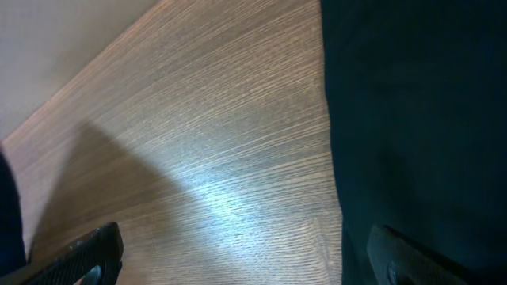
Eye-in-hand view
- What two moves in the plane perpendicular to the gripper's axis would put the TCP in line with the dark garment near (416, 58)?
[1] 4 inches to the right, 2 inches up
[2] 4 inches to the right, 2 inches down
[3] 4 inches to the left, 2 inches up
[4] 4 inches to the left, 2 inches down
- [1]
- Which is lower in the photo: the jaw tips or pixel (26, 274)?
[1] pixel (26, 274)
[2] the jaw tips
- [1]
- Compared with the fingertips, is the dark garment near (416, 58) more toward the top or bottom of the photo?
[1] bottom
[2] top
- [2]
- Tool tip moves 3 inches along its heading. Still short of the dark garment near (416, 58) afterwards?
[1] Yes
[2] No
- [1]
